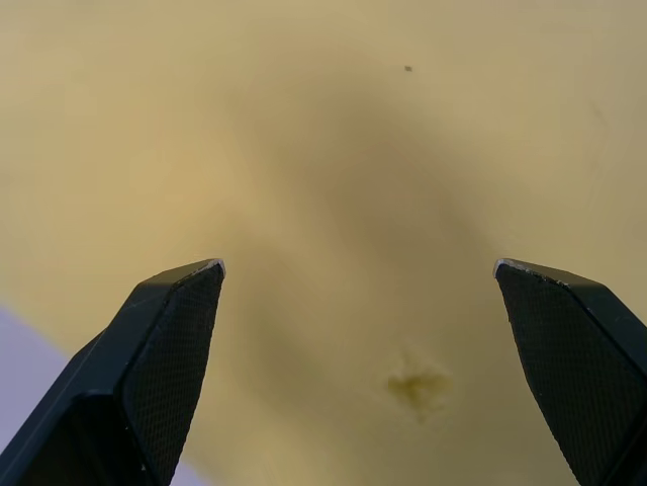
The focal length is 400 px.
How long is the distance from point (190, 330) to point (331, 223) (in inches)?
2.87

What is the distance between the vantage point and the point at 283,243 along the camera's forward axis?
0.14 meters

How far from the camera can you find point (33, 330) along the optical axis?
0.436 feet

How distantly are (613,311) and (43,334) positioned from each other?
0.16 m

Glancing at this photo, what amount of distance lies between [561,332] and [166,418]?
7.3 cm

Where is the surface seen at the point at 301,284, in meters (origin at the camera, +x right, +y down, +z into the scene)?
(-0.007, 0.014, 0.130)

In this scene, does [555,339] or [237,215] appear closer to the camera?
[555,339]

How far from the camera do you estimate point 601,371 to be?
0.210 ft

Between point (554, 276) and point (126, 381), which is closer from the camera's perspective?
point (126, 381)

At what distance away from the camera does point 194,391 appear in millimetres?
81

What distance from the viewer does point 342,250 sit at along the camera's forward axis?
136 millimetres

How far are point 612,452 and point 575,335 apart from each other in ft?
0.06

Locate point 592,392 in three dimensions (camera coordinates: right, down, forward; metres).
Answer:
(0.045, 0.025, 0.066)

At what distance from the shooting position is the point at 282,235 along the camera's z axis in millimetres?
138

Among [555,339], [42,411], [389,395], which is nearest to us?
[42,411]

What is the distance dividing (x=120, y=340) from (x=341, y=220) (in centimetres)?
9.1

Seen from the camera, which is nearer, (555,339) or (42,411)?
(42,411)

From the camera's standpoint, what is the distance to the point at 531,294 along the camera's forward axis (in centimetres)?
8.5

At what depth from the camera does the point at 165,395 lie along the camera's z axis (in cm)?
6.6

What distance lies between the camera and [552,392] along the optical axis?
77 millimetres

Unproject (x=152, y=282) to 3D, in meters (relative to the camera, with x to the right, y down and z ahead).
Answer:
(-0.033, 0.008, 0.075)

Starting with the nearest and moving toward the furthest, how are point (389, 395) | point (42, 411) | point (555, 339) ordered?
point (42, 411) → point (555, 339) → point (389, 395)
